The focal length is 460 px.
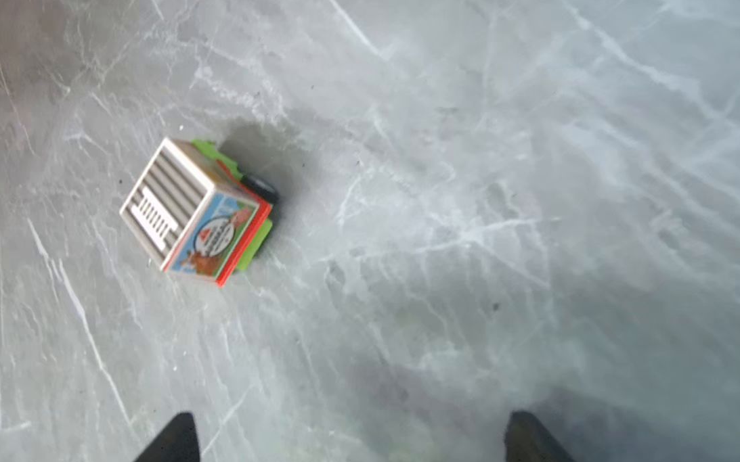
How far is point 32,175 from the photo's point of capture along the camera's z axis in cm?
22.7

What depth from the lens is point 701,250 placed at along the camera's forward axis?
0.10 metres

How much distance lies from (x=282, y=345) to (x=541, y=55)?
0.358ft

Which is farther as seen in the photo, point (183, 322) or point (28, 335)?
point (28, 335)

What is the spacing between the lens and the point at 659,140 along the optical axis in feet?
0.35

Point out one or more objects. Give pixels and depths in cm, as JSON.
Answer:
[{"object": "truck", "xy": [198, 210], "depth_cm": 12.0}]

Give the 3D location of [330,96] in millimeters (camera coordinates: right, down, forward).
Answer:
(-14, -44, 153)

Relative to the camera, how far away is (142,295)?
17.3 centimetres

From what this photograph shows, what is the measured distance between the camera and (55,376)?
0.606ft

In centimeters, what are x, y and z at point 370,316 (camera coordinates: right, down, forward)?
(-0.1, 2.2, 13.2)

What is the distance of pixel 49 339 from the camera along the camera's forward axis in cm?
19.2

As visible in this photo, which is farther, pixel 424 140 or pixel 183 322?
pixel 183 322

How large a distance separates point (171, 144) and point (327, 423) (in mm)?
86

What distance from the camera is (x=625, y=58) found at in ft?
0.38

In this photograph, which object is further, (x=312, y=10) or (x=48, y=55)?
(x=48, y=55)

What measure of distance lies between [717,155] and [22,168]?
0.967ft

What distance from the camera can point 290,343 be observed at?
0.464 ft

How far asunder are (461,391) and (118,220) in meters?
0.15
